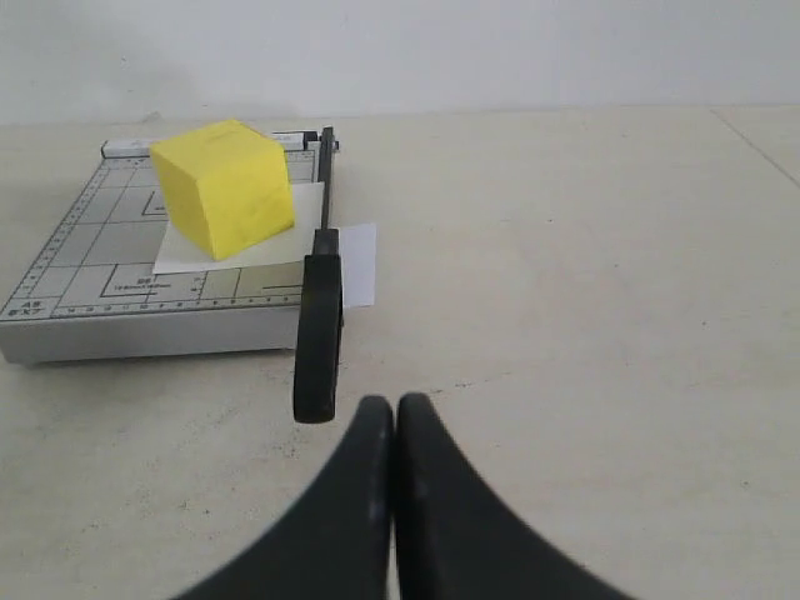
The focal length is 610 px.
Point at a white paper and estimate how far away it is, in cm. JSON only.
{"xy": [356, 264], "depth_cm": 44.4}
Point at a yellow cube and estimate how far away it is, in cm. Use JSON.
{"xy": [225, 186], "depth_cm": 36.5}
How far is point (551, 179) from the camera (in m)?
0.537
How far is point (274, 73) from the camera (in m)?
0.627
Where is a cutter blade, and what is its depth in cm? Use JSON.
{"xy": [320, 318], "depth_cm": 28.6}
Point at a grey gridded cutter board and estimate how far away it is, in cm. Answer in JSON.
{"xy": [89, 281], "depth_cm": 37.2}
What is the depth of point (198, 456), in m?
0.315
